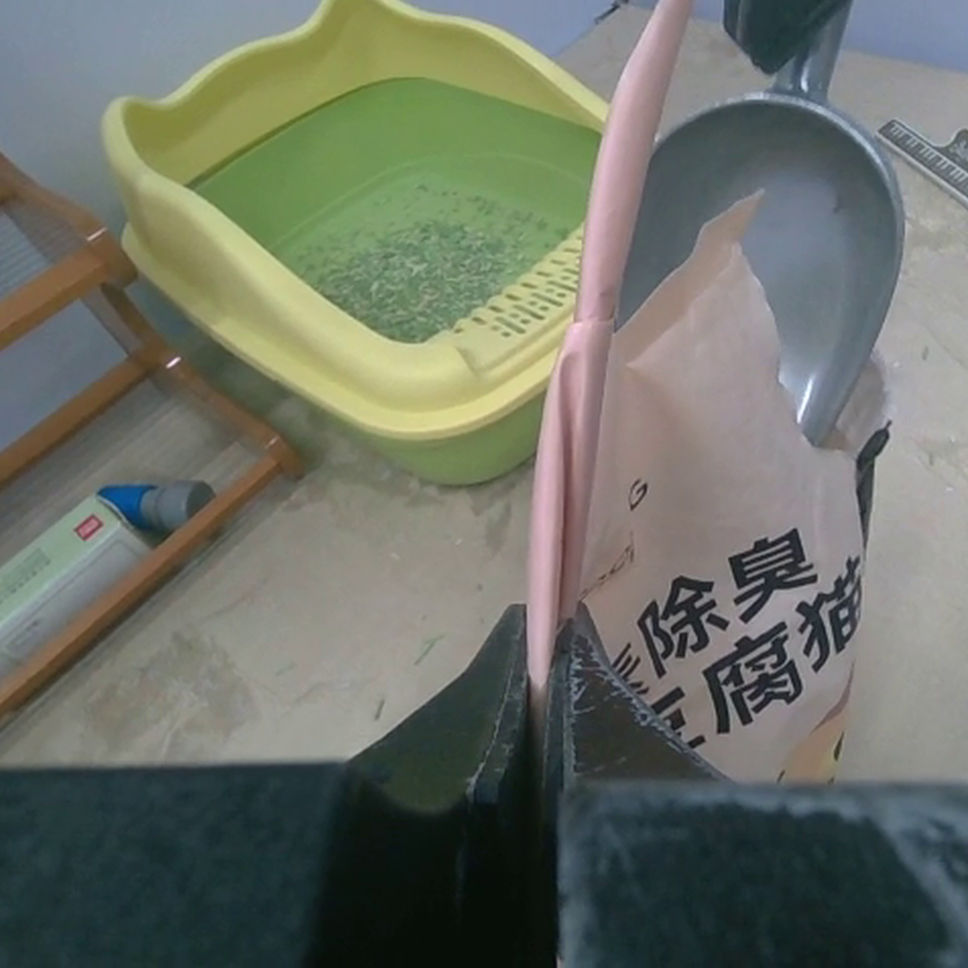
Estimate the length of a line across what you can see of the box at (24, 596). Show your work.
Real size ≈ 4.5 cm
Opposite edges: (0, 567), (56, 634)
Size in the image = sqrt((56 - 0)^2 + (634 - 567)^2) = 87 px
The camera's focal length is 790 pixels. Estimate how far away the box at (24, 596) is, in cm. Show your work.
Depth = focal length * real size / size in the image = 790 * 4.5 / 87 = 40.9 cm
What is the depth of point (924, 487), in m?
0.433
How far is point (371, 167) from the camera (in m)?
0.651
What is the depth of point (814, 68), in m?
0.195
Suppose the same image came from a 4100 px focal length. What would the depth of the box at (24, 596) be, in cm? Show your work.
Depth = focal length * real size / size in the image = 4100 * 4.5 / 87 = 212.1 cm
